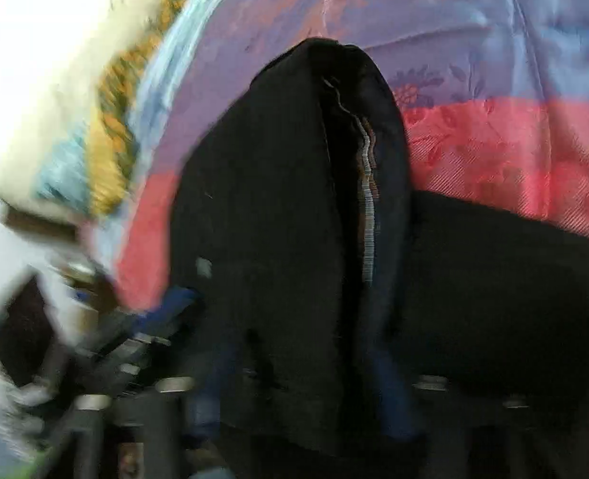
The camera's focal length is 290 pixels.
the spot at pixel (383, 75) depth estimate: 17.5 cm
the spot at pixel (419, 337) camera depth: 10.5 cm
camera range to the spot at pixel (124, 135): 64.1 cm
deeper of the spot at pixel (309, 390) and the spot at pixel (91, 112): The spot at pixel (91, 112)
